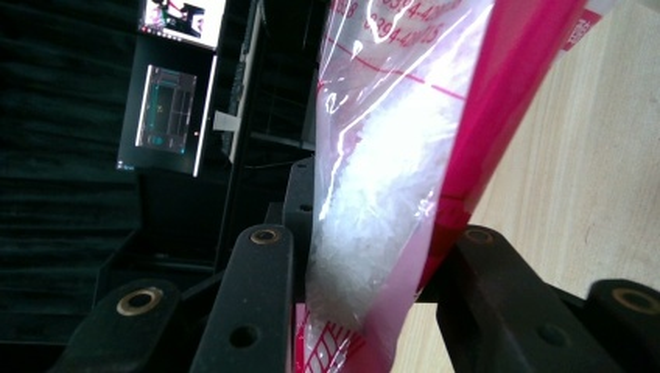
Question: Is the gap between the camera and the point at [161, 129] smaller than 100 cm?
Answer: No.

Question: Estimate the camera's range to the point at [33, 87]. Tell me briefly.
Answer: Seen from the camera, the point at [33, 87] lies at a depth of 172.9 cm.

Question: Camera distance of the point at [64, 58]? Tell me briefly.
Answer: From where the picture was taken, the point at [64, 58] is about 174.4 cm away.

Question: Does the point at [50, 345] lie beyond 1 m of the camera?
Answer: Yes.

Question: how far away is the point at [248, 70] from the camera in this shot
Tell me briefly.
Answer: The estimated depth of the point at [248, 70] from the camera is 133.9 cm.

